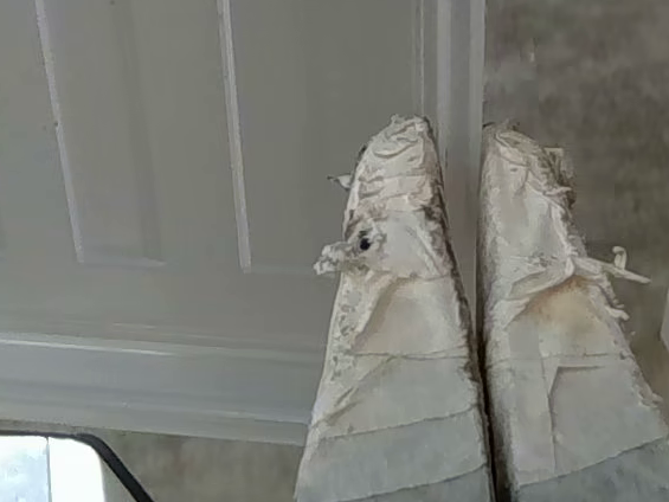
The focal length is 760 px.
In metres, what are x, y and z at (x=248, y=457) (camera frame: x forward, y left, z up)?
(0.729, 0.078, -0.189)

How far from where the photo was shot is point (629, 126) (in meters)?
0.870

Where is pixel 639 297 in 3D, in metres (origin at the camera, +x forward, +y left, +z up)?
(0.755, -0.310, -0.047)

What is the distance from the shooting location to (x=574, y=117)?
88.5 centimetres

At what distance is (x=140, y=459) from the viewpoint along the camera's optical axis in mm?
742

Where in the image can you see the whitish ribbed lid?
(21, 59)

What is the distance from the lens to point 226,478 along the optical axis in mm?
724

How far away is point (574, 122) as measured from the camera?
0.881 metres

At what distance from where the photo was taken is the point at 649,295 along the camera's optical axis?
758 millimetres

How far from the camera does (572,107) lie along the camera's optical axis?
35.17 inches

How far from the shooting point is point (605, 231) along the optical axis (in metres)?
0.801
